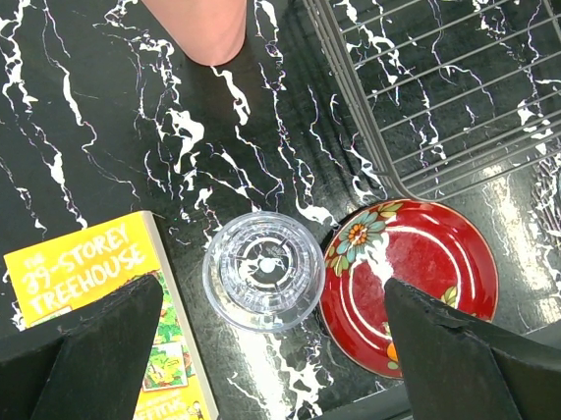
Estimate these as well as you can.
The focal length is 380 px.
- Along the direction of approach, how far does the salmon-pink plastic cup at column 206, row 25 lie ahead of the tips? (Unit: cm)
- About 20.1 centimeters
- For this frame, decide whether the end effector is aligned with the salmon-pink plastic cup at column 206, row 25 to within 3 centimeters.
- No
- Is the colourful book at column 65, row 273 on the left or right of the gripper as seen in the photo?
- Left
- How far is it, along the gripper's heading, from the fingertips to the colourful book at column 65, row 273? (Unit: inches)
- About 4.1 inches
